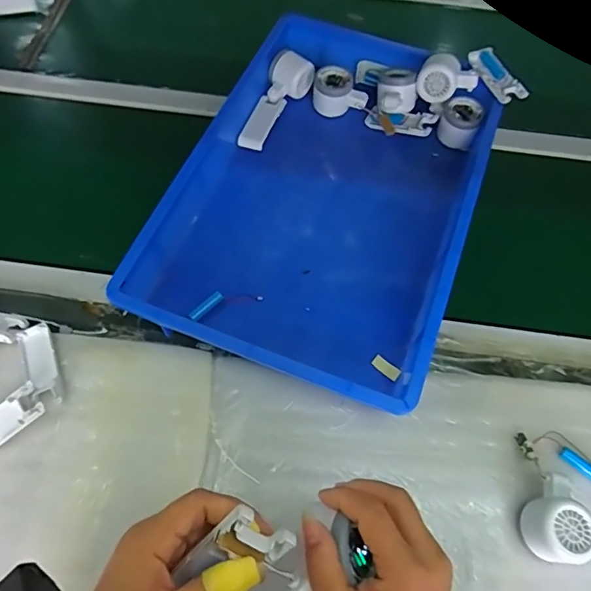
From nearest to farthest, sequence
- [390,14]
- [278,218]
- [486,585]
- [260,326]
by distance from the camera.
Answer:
[486,585], [260,326], [278,218], [390,14]

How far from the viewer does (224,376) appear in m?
0.578

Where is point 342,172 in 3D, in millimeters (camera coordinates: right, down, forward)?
(70, -181, 717)

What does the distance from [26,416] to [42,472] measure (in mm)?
64

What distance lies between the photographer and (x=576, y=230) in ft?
2.346

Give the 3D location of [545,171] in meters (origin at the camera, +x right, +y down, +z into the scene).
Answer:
(0.384, -0.190, 0.747)

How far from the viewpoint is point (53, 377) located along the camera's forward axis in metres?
0.562

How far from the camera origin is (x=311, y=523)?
1.021 feet

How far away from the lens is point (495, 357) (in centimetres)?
59.5

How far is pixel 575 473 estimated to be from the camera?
21.05 inches

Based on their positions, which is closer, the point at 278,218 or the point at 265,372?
the point at 265,372

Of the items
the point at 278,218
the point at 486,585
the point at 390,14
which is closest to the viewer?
the point at 486,585

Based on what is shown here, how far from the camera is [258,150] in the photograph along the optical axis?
2.367ft

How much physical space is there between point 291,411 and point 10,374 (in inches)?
13.03

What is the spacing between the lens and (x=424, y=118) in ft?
2.397

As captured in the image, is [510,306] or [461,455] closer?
[461,455]

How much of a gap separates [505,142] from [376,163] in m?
0.231

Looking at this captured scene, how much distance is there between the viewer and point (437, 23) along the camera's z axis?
2.919ft

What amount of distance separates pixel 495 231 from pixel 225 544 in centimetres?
66.1

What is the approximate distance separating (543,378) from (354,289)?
0.250m

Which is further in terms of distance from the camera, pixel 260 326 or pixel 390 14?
pixel 390 14

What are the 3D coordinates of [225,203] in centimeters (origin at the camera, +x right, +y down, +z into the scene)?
(-9.7, -12.8, 67.5)

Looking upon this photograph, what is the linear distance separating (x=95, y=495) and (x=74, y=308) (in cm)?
22.8
